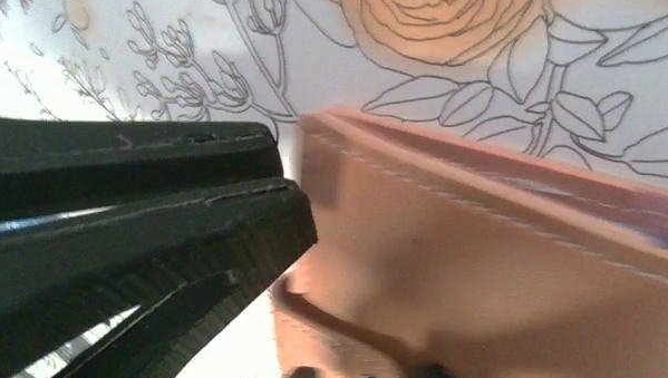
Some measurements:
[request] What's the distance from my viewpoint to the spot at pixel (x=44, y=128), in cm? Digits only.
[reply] 6.8
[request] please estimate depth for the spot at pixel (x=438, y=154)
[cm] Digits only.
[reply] 8.3
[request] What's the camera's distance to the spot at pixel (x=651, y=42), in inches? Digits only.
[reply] 2.4
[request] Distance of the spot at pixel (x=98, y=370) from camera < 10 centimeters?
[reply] yes
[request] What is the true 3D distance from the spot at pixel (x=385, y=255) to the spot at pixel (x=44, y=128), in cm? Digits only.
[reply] 5.5
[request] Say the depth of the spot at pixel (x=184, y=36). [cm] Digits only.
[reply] 10.9
